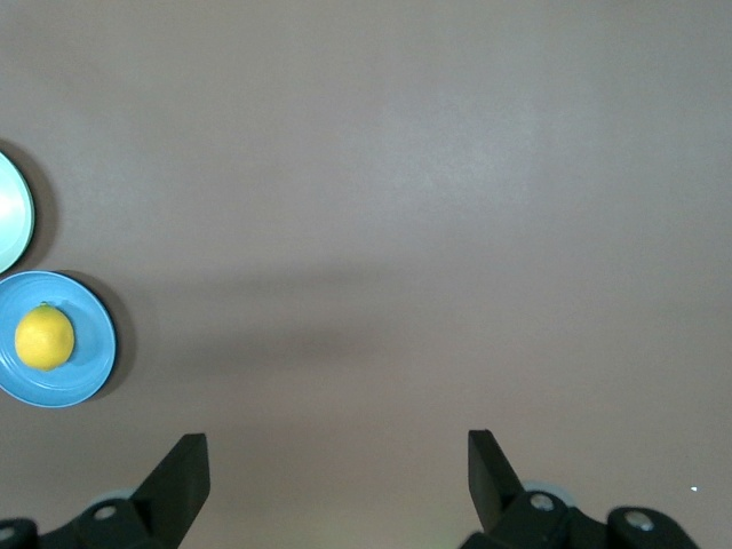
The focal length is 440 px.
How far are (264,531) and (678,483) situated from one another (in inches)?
24.16

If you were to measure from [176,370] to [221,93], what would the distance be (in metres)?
0.390

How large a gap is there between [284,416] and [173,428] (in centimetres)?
16.8

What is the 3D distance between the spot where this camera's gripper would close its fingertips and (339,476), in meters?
0.543

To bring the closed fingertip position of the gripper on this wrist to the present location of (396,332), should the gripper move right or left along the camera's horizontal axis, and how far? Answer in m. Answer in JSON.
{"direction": "right", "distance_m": 0.049}

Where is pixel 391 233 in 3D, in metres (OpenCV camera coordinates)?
(0.031, -0.057, 0.598)

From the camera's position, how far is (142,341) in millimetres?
633

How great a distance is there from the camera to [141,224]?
608 mm

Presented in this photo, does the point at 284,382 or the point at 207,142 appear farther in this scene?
the point at 284,382

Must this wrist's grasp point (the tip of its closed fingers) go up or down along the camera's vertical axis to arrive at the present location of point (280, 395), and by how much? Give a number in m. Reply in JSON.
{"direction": "down", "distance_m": 0.111}

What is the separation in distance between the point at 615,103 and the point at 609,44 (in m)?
0.074

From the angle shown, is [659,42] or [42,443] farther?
[42,443]

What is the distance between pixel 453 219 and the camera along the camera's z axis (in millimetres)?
592

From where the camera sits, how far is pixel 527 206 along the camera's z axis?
58.6 centimetres

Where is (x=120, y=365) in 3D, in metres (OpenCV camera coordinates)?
(-0.361, 0.130, 0.639)

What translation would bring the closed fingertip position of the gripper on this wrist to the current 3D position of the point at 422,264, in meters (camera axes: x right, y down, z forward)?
(0.084, -0.075, 0.438)

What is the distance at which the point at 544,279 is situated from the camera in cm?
59.9

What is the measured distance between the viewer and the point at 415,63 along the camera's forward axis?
1.855ft

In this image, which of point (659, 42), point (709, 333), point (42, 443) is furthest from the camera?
point (42, 443)

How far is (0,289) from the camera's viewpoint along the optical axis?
598mm

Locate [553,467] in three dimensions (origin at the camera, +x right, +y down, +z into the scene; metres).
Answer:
(0.267, 0.277, 0.637)

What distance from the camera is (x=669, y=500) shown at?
2.092ft

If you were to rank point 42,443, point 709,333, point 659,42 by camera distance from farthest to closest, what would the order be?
point 42,443
point 709,333
point 659,42

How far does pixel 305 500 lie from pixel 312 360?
0.219 m

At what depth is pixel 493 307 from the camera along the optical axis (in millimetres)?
607

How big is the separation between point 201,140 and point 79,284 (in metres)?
0.259

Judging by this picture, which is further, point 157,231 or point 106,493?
point 106,493
